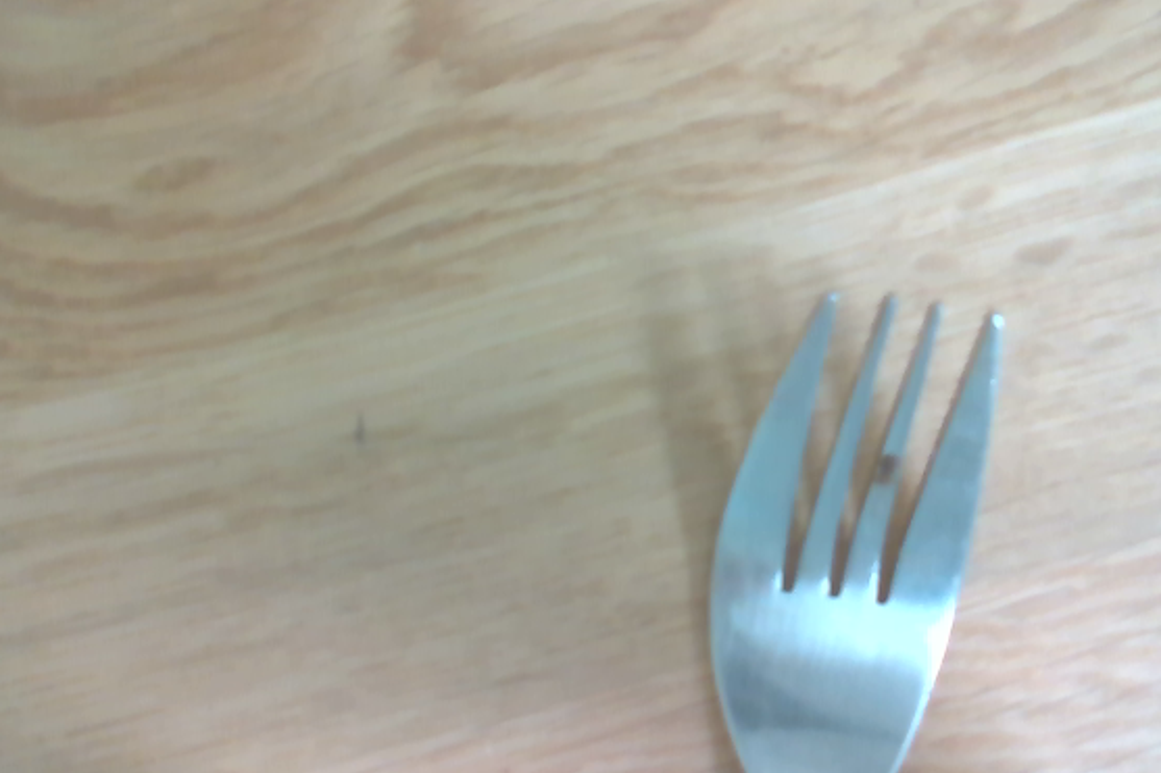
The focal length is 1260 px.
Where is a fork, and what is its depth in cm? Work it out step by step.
Pixel: (824, 665)
Edges: (715, 564), (951, 618)
Size in the image = √((951 - 715)² + (618 - 564)²) = 242 px
Real size ≈ 2.8 cm
Distance = focal length × real size / size in the image = 1260 × 2.8 / 242 = 14.6 cm
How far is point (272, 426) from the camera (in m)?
0.146
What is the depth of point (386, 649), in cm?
14.5
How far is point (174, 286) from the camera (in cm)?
14.6
